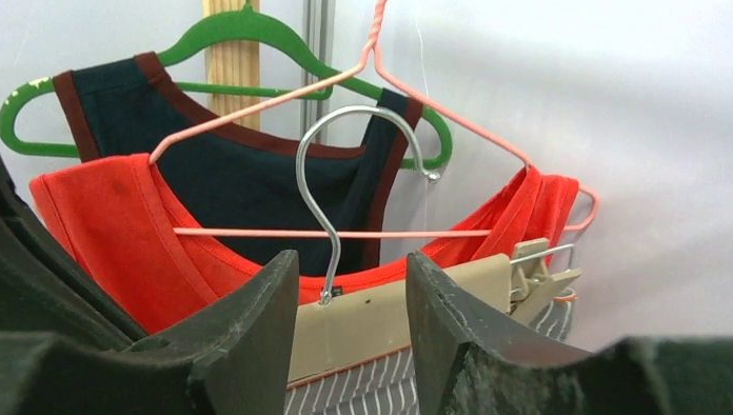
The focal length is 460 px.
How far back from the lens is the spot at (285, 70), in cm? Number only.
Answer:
47.7
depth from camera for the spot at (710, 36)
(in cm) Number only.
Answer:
29.9
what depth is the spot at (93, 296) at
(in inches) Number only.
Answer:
5.5
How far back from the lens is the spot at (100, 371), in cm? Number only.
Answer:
3.9
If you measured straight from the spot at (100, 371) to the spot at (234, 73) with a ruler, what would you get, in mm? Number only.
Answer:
403
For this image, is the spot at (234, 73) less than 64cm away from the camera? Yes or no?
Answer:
yes
